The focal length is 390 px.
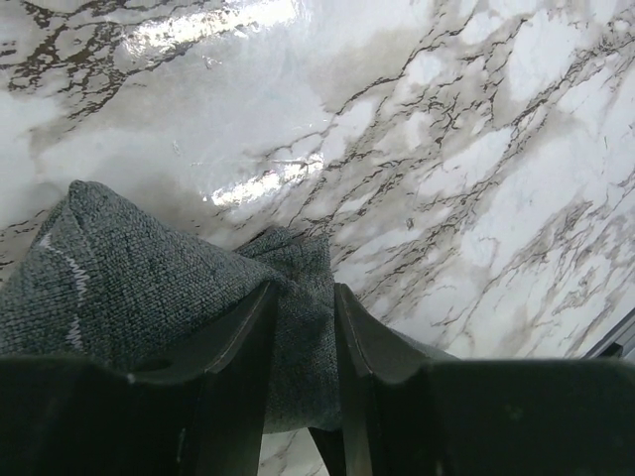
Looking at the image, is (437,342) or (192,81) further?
(437,342)

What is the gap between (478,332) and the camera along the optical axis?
27.6 centimetres

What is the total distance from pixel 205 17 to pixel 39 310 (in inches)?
3.77

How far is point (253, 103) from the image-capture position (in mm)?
134

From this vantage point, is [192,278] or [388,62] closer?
[192,278]

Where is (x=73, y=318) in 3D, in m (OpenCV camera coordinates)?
(-0.066, 0.020, 0.103)

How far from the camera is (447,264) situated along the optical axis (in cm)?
22.8

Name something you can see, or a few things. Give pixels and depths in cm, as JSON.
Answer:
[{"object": "grey napkin", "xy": [149, 278], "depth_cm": 11.4}]

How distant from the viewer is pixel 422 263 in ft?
0.704

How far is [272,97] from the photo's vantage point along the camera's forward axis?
13.7 cm

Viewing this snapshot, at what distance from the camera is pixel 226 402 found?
0.269 ft

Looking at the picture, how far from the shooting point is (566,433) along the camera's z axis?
0.030 m

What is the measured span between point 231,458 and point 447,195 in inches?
6.56

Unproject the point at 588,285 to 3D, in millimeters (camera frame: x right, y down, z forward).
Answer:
(256, 40, 366)

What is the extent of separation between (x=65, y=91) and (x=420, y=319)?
0.200m

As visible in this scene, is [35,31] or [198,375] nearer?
[198,375]

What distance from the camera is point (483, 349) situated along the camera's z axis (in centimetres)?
29.0

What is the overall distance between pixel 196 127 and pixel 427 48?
0.107 meters
